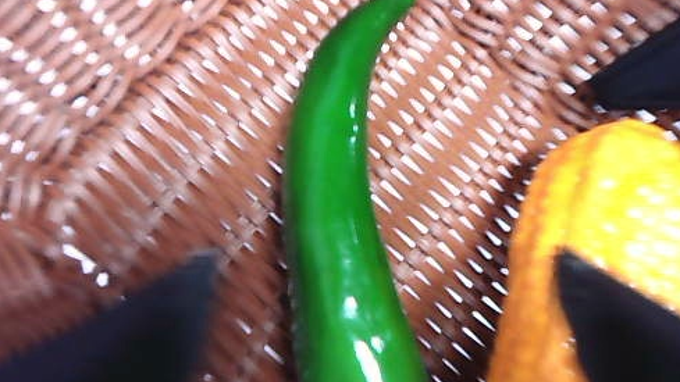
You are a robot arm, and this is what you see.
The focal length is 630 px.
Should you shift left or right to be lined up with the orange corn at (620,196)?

Right.

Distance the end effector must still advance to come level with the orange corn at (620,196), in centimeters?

About 4.3 centimeters.

